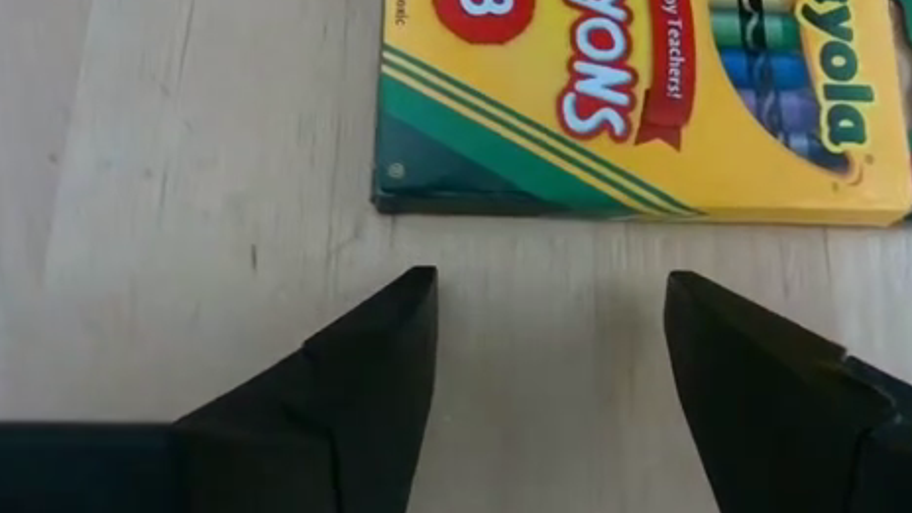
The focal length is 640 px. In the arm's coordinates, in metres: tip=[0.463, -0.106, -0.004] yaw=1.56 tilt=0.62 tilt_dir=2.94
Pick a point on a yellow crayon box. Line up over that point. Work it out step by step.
Yellow crayon box: at (645, 26)
Where the gripper would land: (549, 300)
Gap right in the image ≈ 0.016 m
Gap up in the image ≈ 0.048 m
Image right, in the arm's axes = (cos(yaw), sin(yaw)) = (cos(1.56), sin(1.56)) = (0.011, 1.000)
Image up, in the arm's axes = (-sin(yaw), cos(yaw)) = (-1.000, 0.011)
Move = gap right · image right + gap up · image up = 0.016 · (0.011, 1.000) + 0.048 · (-1.000, 0.011) = (-0.048, 0.017) m
Goal = tip + move = (0.463, -0.106) + (-0.048, 0.017) = (0.415, -0.089) m
Distance to move = √((-0.048)² + 0.017²) = 0.051 m
Lined up already (within 0.02 m)? 0.051 ≥ 0.02, so no
